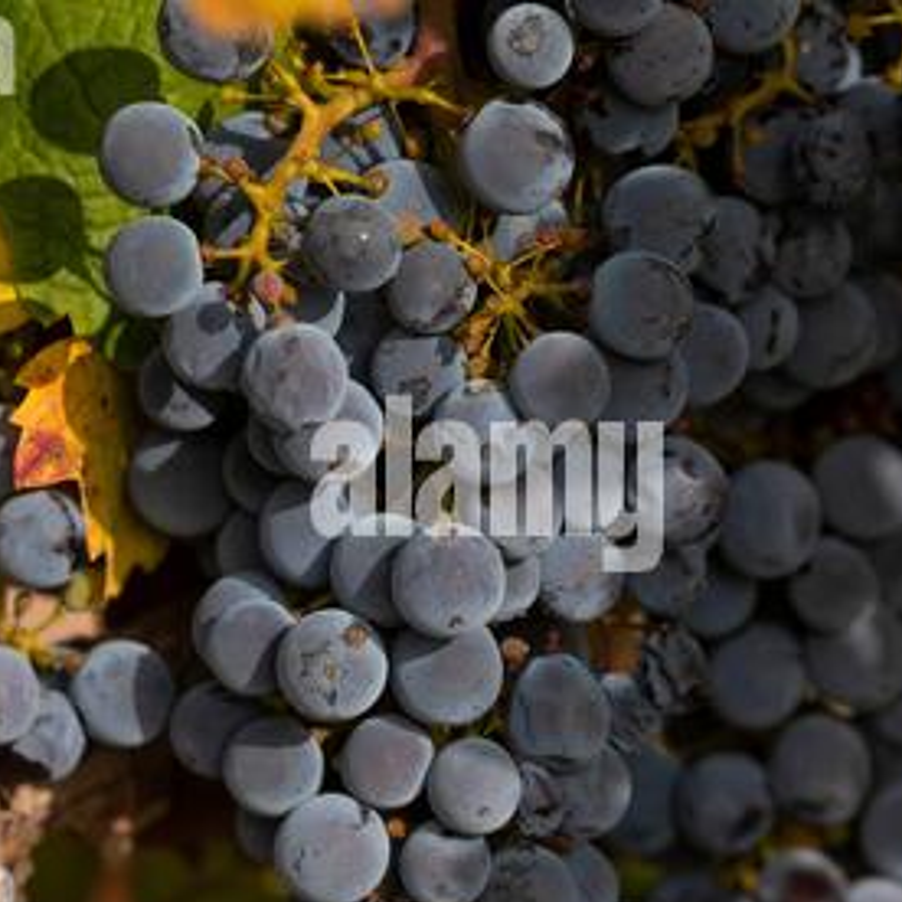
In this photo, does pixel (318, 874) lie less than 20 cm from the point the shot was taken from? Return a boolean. False
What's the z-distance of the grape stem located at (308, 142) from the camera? Along the camera's viewing axis, the grape stem located at (308, 142) is 43.8 cm out.
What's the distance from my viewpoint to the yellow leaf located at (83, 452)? From the lens, the yellow leaf located at (83, 452) is about 46.3 cm away.
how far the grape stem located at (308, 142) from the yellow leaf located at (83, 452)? A straight line from the grape stem located at (308, 142) to the yellow leaf located at (83, 452) would be 5.2 cm long.
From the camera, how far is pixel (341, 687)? The distance between the lens and pixel (341, 687) is 44.7 cm.
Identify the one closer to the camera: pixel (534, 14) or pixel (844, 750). Comparing pixel (534, 14) with pixel (844, 750), the nearer to the camera is pixel (534, 14).
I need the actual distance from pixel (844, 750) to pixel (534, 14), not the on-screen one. distance from pixel (844, 750) to pixel (534, 14) is roughly 11.9 cm
